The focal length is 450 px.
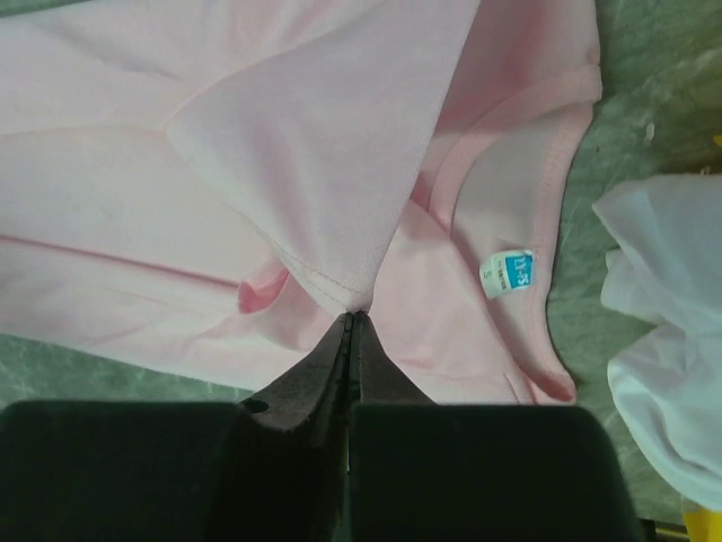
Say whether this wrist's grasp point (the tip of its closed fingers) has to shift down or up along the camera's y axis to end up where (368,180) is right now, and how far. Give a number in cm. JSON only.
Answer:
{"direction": "up", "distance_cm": 5.5}

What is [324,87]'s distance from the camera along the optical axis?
20.1 cm

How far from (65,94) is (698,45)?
351 mm

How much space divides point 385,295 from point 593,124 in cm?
15.2

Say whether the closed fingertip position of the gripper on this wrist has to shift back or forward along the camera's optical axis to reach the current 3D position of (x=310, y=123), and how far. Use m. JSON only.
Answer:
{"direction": "forward", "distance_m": 0.052}

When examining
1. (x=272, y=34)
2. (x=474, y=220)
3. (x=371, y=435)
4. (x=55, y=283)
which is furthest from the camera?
(x=55, y=283)

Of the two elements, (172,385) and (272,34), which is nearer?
(272,34)

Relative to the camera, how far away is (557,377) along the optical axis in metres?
0.276

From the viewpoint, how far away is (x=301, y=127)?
0.203 meters

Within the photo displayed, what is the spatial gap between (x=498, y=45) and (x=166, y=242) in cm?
25.8

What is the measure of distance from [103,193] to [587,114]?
0.320 meters

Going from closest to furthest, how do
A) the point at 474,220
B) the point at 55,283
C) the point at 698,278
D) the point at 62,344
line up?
the point at 698,278
the point at 474,220
the point at 55,283
the point at 62,344

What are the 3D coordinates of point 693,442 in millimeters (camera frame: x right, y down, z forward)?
(128, 68, 173)

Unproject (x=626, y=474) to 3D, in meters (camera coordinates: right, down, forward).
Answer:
(0.176, 0.141, 0.300)

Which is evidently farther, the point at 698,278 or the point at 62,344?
the point at 62,344

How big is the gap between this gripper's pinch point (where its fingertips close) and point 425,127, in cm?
9.2

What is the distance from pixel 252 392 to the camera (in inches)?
15.36

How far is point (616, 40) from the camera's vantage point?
183 millimetres

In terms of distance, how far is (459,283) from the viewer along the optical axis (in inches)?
10.49

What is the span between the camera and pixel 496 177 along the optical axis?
0.227 metres

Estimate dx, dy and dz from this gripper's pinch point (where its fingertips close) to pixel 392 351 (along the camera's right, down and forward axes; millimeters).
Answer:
(21, 40, 162)

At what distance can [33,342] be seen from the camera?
47.3 centimetres

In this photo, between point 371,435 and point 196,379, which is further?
point 196,379

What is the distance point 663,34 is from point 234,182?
196 mm

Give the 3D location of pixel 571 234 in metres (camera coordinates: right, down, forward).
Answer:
(0.105, -0.018, 0.230)

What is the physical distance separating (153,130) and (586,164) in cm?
25.2

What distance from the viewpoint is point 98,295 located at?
0.389 meters
